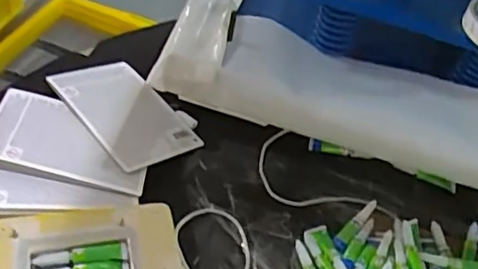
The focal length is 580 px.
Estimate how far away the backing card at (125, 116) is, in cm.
69.2
